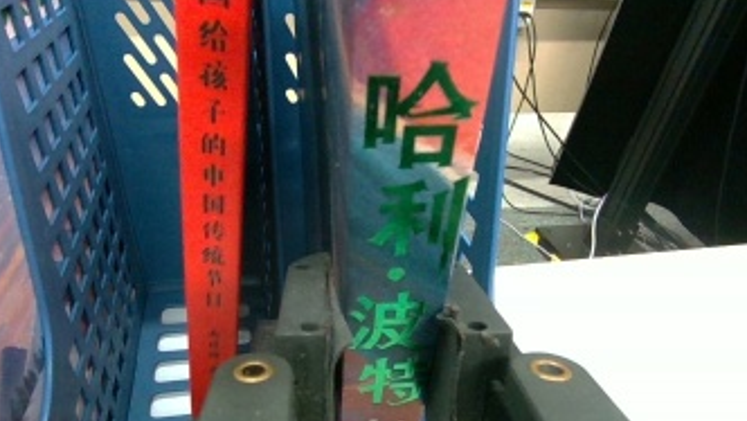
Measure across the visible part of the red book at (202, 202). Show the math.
Real size ≈ 1.1 cm
Edges: (181, 202), (241, 202)
Size in pixels = 241 − 181 = 60 px
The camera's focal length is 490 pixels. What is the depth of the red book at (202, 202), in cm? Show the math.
Depth = focal length × real size / size in pixels = 490 × 1.1 / 60 = 9.0 cm
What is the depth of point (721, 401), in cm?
29.3
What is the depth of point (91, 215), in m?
0.23
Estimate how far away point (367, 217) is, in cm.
6.7
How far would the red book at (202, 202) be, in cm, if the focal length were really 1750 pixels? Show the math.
Depth = focal length × real size / size in pixels = 1750 × 1.1 / 60 = 32.1 cm
